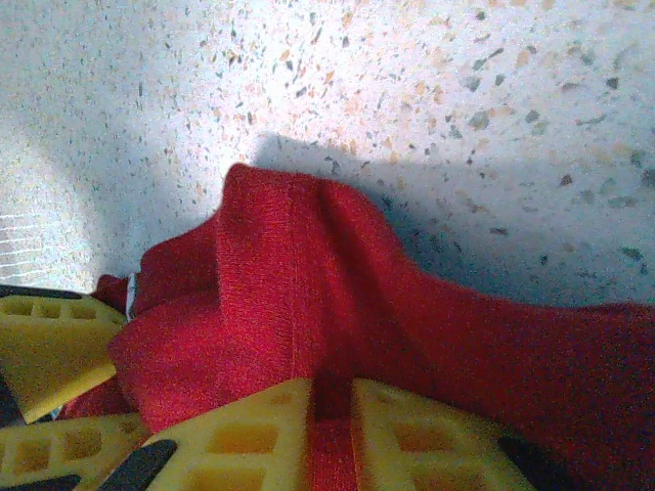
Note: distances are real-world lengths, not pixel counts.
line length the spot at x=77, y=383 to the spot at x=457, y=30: 0.195 m
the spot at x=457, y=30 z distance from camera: 0.074 m
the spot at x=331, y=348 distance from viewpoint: 0.089 m
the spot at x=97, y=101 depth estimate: 0.189 m
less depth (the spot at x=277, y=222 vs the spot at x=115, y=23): the spot at x=277, y=222
